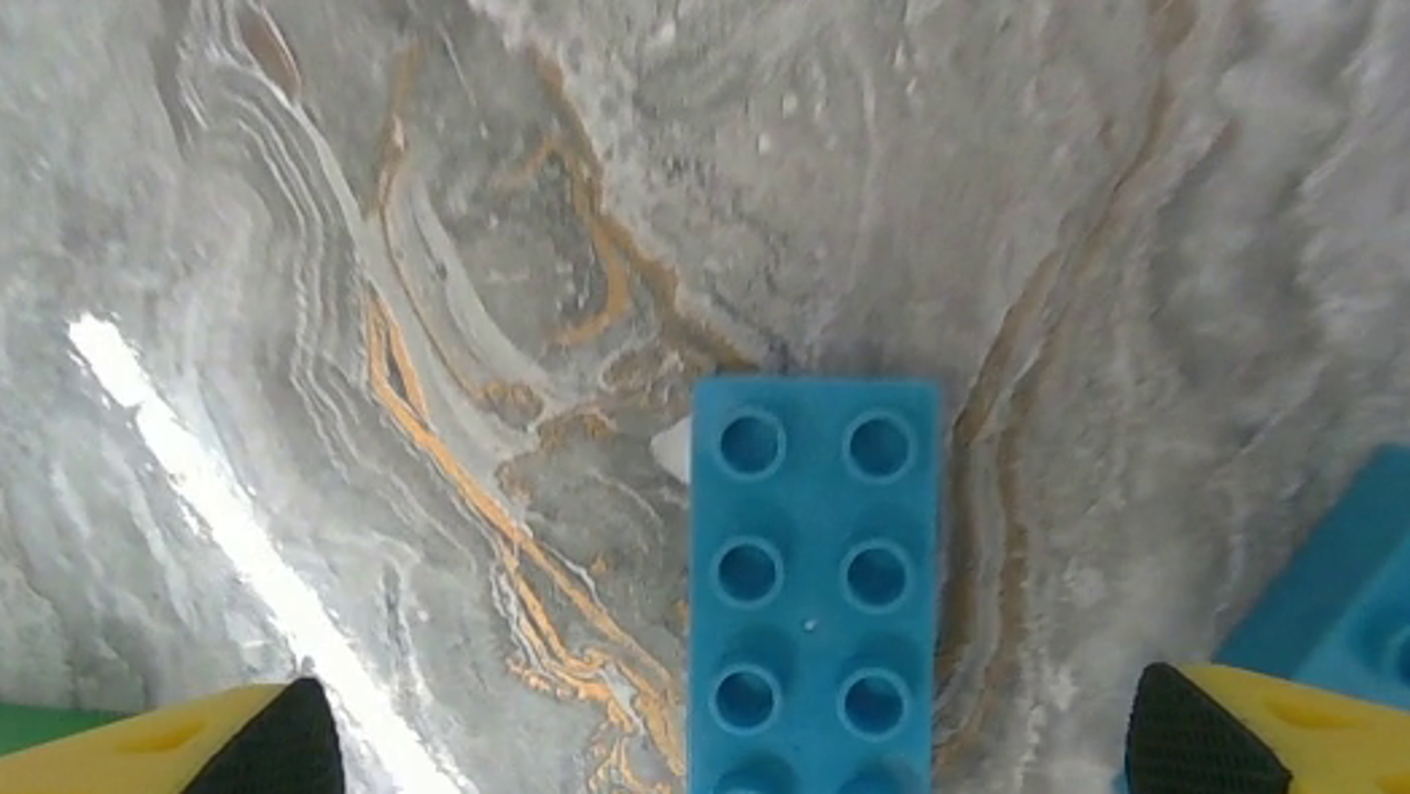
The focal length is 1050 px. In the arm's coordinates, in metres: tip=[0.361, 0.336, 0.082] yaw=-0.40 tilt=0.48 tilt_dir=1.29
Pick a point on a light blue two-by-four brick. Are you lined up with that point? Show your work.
Light blue two-by-four brick: at (816, 620)
Spot straight below the gripper: (749, 610)
Error right in the picture ≈ 0.008 m
Error up in the picture ≈ -0.002 m
Picture right, in the arm's axes = (cos(yaw), sin(yaw)) = (cos(-0.40), sin(-0.40)) = (0.921, -0.389)
Picture up, in the arm's axes = (-sin(yaw), cos(yaw)) = (0.389, 0.921)
Move = error right * picture right + error up * picture up = 0.008 * (0.921, -0.389) + (-0.002) * (0.389, 0.921) = (0.007, -0.005) m
New position = tip + move = (0.361, 0.336) + (0.007, -0.005) = (0.368, 0.331) m
Length of the move = sqrt(0.007^2 + (-0.005)^2) = 0.009 m
Lined up (within 0.02 m)? 0.009 < 0.02, so yes
